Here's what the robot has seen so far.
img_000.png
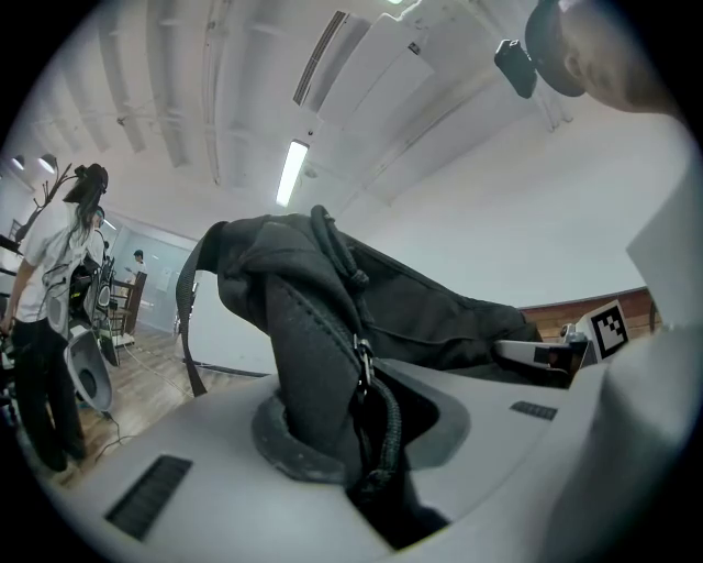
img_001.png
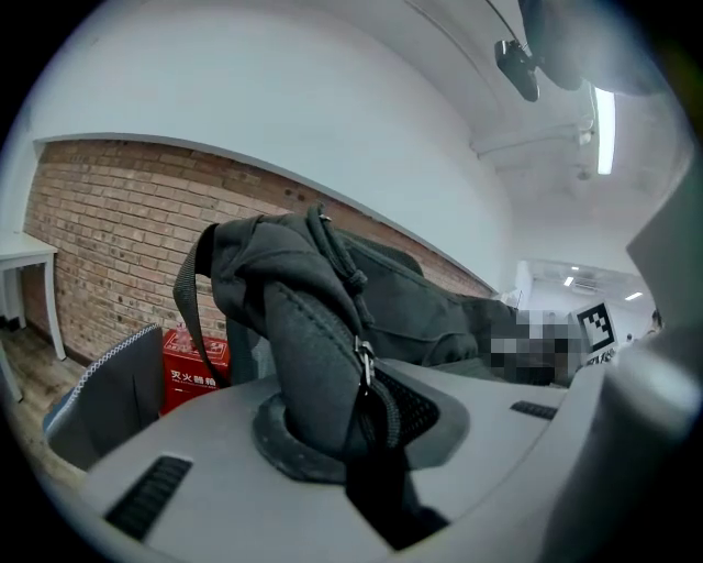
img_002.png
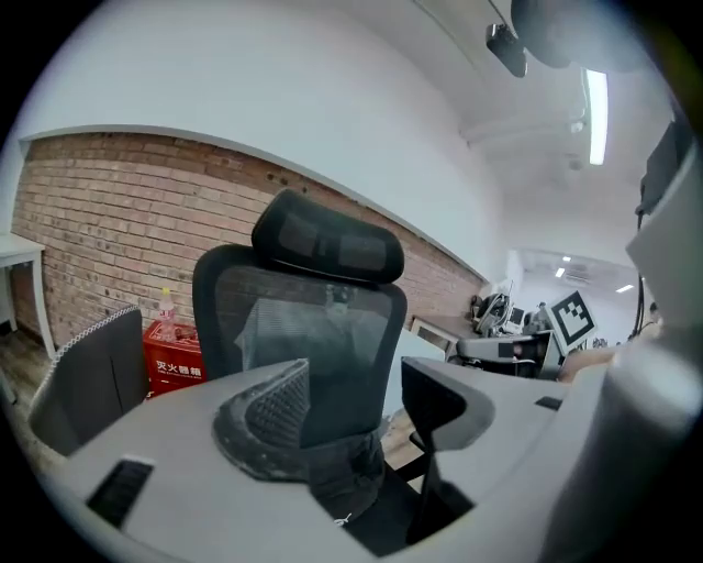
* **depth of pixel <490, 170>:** 1.70 m
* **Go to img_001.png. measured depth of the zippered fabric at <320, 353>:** 0.08 m
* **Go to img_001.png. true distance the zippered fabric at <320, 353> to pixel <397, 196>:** 1.03 m
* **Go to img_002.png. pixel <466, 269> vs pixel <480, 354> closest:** Pixel <480, 354>
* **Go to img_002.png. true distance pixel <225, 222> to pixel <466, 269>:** 2.45 m
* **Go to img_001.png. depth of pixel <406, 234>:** 1.08 m
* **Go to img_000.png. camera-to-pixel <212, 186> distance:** 2.40 m
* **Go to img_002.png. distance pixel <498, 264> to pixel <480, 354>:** 3.25 m
